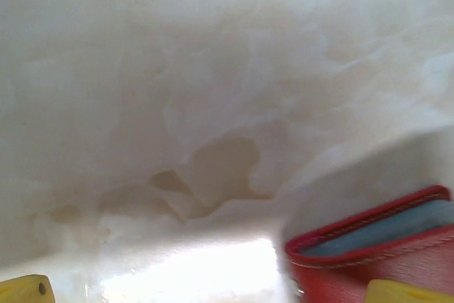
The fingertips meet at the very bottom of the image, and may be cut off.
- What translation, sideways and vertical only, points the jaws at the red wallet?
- Right by 69 mm; up by 6 mm.
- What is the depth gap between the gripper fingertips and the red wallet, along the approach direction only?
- About 8 mm.
